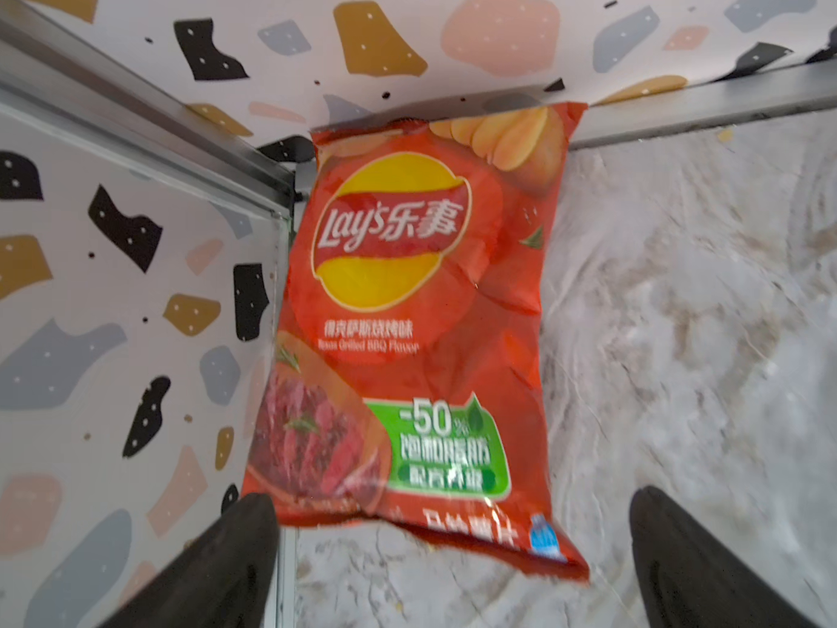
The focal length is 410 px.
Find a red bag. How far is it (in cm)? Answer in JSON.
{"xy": [404, 429], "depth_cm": 16.5}
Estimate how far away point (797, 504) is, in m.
0.181
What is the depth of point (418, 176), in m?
0.203
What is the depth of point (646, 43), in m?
0.201
